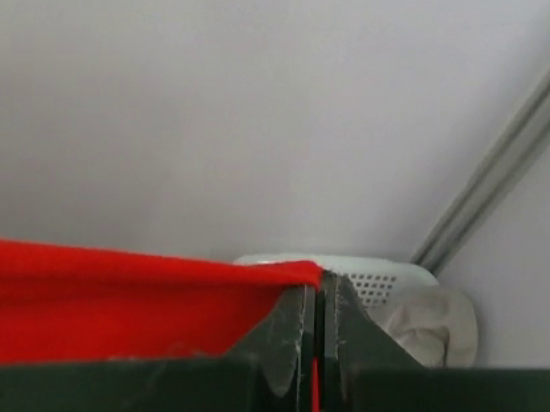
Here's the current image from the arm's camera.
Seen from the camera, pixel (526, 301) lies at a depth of 19.1 inches.
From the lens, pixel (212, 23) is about 15.8 inches away.
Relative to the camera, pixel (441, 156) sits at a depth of 20.9 inches.
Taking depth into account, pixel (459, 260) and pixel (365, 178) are 6.8 inches apart.
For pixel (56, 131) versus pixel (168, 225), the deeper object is pixel (168, 225).
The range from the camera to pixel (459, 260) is 24.2 inches.
